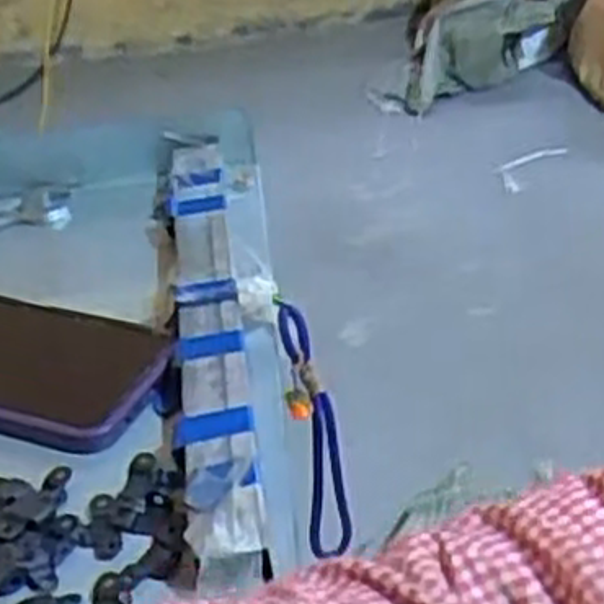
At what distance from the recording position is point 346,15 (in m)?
2.67

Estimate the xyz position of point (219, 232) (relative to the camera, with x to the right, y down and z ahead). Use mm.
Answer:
(-43, -36, 607)

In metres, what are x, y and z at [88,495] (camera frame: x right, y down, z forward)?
(-0.088, 0.080, 0.481)

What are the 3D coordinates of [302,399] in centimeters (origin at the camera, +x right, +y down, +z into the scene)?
(0.0, 4.9, 58.0)

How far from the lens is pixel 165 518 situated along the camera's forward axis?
0.47 metres

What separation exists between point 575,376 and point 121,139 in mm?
1295

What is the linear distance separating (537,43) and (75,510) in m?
2.26

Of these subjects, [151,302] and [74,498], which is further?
[151,302]

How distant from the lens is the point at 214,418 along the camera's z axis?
48.6 cm

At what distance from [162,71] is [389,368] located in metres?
1.15

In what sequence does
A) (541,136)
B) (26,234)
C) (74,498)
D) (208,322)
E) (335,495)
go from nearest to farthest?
1. (74,498)
2. (208,322)
3. (335,495)
4. (26,234)
5. (541,136)

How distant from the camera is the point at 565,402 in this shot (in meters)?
1.86

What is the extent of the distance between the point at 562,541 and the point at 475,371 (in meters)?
1.53

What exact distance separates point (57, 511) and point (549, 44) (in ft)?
7.54

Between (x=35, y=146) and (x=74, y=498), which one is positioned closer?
(x=74, y=498)

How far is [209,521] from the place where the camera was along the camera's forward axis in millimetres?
438

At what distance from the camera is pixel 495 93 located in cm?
251.6

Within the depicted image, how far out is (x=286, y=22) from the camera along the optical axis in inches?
104.89

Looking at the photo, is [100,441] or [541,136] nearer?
[100,441]

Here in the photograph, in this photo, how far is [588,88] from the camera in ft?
7.99

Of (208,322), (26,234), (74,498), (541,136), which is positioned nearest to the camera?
(74,498)

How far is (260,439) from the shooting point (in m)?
0.49

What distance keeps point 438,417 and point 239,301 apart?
128.2 centimetres
